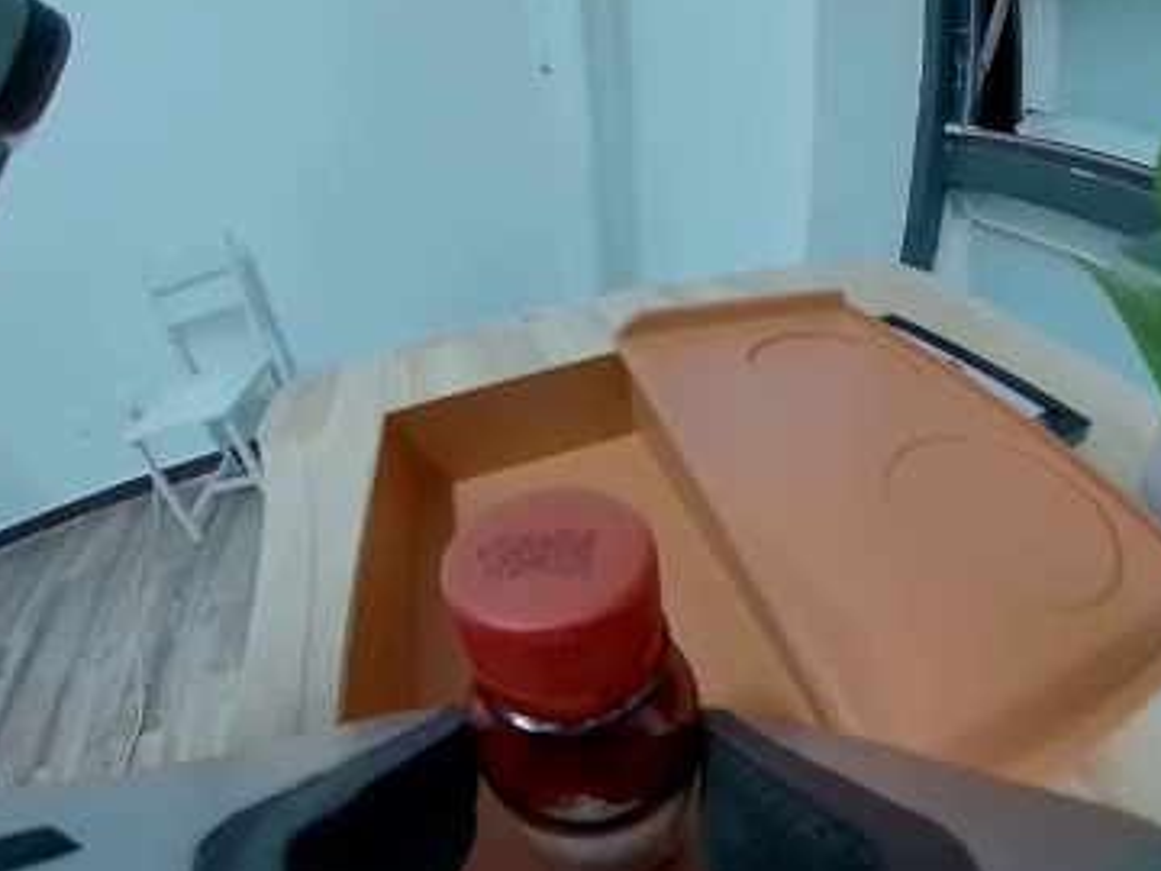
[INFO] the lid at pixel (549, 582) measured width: 3.3 centimeters
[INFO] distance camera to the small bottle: 8.2 centimeters
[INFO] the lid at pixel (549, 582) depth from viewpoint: 7.5 centimeters
